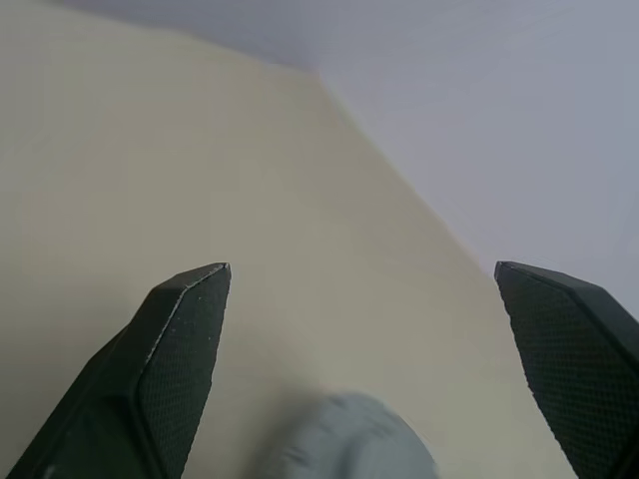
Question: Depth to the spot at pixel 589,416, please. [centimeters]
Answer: Approximately 6.7 cm.

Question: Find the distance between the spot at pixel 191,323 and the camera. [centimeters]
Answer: Looks like 7.5 cm.

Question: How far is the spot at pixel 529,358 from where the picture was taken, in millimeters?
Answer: The camera is 87 mm from the spot at pixel 529,358.

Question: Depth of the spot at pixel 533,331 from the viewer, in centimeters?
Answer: The spot at pixel 533,331 sits about 8.4 cm away.

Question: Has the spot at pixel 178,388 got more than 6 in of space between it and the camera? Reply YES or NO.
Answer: NO.

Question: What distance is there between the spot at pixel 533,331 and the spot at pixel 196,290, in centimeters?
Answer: I'd say 7.2 cm.

